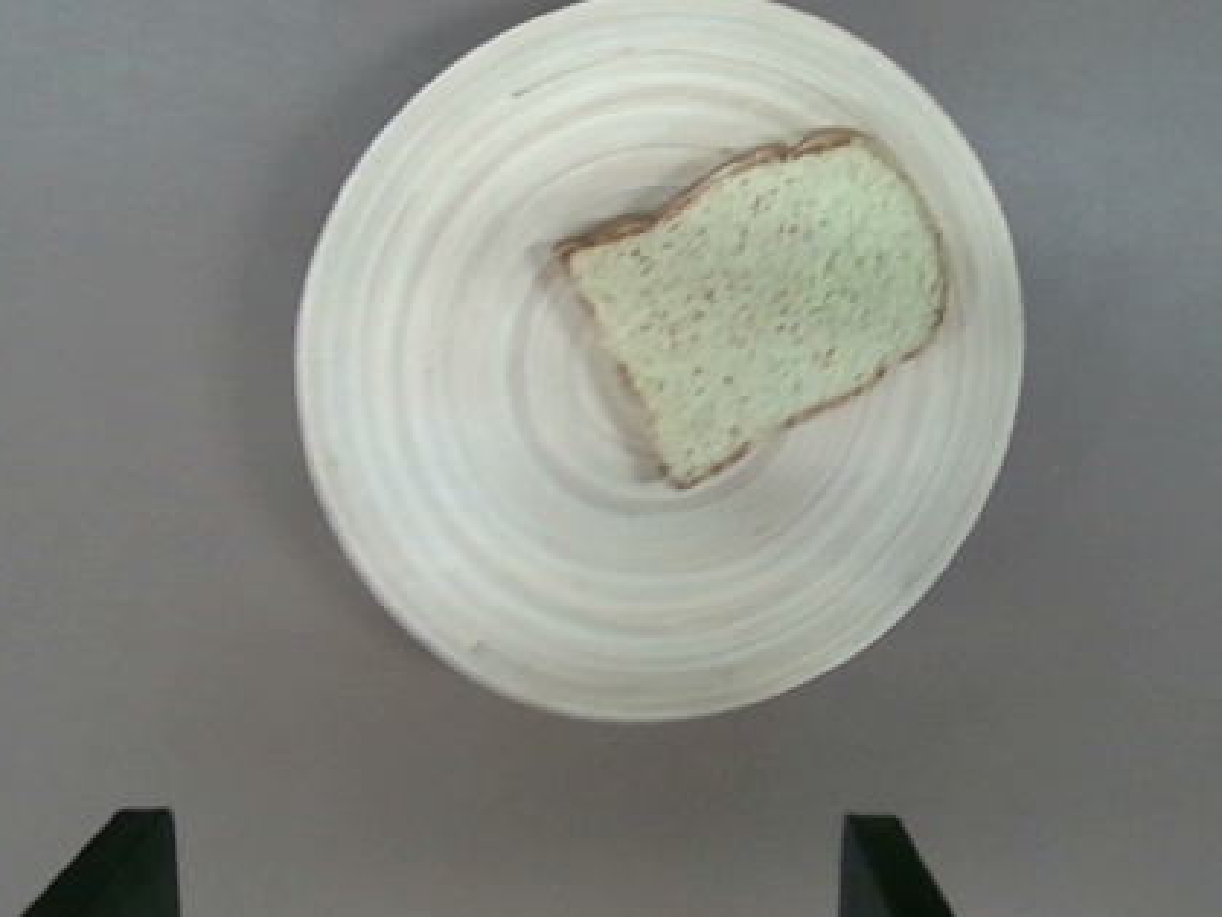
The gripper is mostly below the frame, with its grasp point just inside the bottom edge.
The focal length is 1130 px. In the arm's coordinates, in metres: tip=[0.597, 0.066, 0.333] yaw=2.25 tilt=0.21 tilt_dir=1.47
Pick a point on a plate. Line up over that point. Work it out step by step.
Plate: pixel (429, 388)
Spot straight below the gripper: (442, 431)
Error right in the image ≈ -0.006 m
Error up in the image ≈ 0.019 m
Image right, in the arm's axes = (cos(yaw), sin(yaw)) = (cos(2.25), sin(2.25)) = (-0.628, 0.778)
Image up, in the arm's axes = (-sin(yaw), cos(yaw)) = (-0.778, -0.628)
Move = error right × image right + error up × image up = -0.006 × (-0.628, 0.778) + 0.019 × (-0.778, -0.628) = (-0.011, -0.017) m
New position = tip + move = (0.597, 0.066) + (-0.011, -0.017) = (0.586, 0.049) m
Length of the move = √((-0.011)² + (-0.017)²) = 0.02025 m
Lined up already (within 0.02 m)? 0.02025 ≥ 0.02, so no
